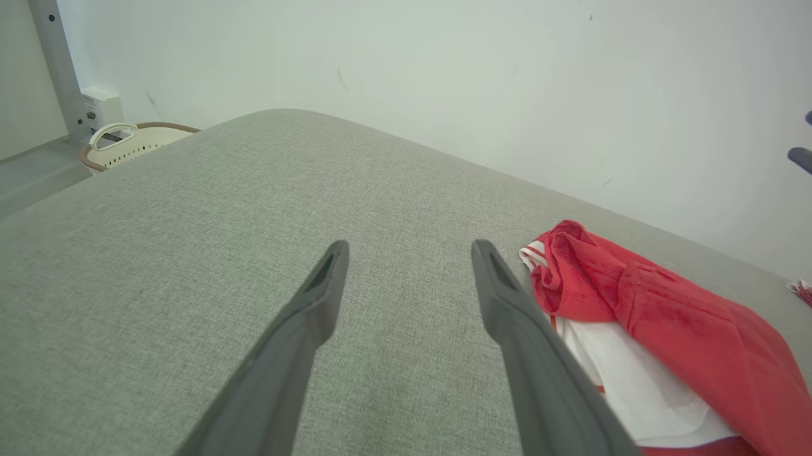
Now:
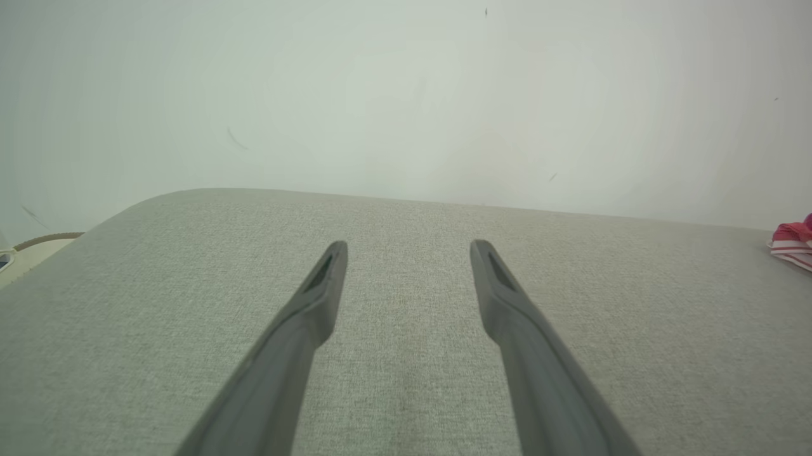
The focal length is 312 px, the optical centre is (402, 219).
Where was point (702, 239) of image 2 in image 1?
[729, 262]
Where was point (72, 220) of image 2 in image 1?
[186, 115]
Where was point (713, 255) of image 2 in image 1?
[734, 274]
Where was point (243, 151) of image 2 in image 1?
[345, 90]
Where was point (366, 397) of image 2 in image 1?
[454, 262]
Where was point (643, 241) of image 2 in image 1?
[676, 246]
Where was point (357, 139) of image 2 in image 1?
[445, 103]
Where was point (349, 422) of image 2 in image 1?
[442, 271]
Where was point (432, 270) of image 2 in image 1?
[501, 210]
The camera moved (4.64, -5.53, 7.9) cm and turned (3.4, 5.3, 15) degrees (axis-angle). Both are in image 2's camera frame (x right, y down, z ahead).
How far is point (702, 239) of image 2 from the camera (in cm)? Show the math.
Match in image 1: (729, 262)
Lens distortion: too large to triangulate
Depth by eye ≈ 37.7 cm
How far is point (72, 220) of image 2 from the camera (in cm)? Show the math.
Match in image 1: (186, 115)
Lens distortion: too large to triangulate
Depth by eye ≈ 56.4 cm
